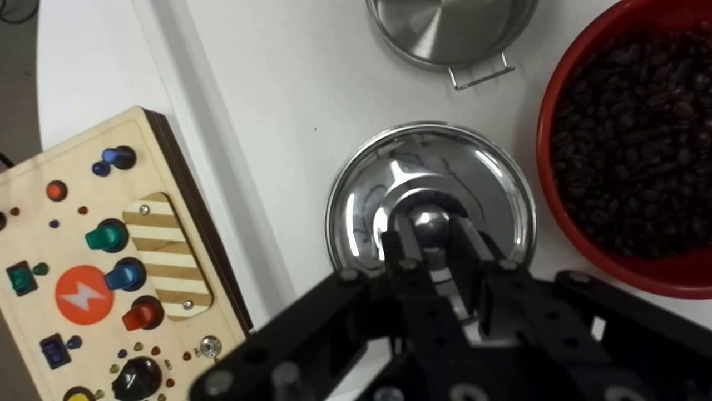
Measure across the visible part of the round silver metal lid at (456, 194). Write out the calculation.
Physical size: about 9.2 cm
Opposite edges: (328, 202), (529, 190)
Size in pixels = sqrt((529 - 328)^2 + (202 - 190)^2) = 201 px
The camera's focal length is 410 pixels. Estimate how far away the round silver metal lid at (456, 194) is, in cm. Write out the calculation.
Depth = focal length * physical size / size in pixels = 410 * 9.2 / 201 = 18.8 cm
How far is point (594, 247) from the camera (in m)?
0.214
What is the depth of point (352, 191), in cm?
18.9
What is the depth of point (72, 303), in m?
0.273
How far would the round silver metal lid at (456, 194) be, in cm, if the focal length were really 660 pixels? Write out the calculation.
Depth = focal length * physical size / size in pixels = 660 * 9.2 / 201 = 30.2 cm
